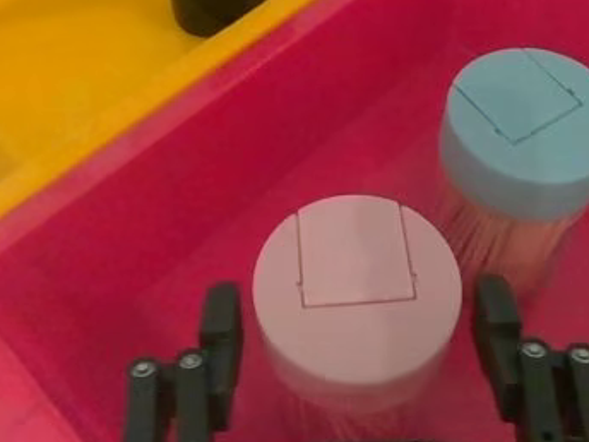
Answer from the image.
distance camera to the pink-capped jar @ (356, 286): 0.173 m
nearer item, the spot at pixel (507, 346) vs the spot at pixel (312, 148): the spot at pixel (507, 346)
estimated depth of the spot at pixel (65, 250): 0.247 m
farthest of the spot at pixel (326, 177) and the spot at pixel (327, 266): the spot at pixel (326, 177)
